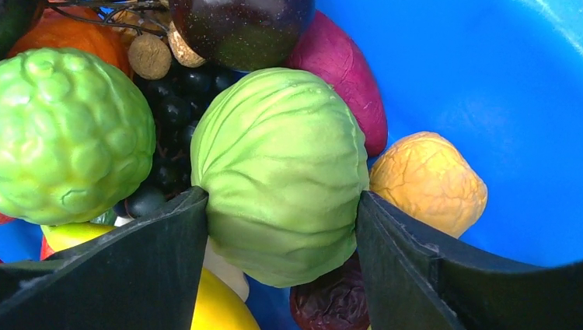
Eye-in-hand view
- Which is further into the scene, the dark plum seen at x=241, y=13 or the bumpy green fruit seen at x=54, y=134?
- The dark plum.
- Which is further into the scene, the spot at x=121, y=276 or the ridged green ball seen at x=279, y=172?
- The ridged green ball seen at x=279, y=172.
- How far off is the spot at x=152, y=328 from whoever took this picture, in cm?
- Roughly 8.5 cm.
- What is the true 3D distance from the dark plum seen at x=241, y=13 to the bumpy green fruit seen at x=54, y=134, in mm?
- Roughly 81 mm.
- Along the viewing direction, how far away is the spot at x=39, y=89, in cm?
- Roughly 11.2 cm.
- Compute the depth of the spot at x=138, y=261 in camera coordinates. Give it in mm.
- Roughly 78 mm.
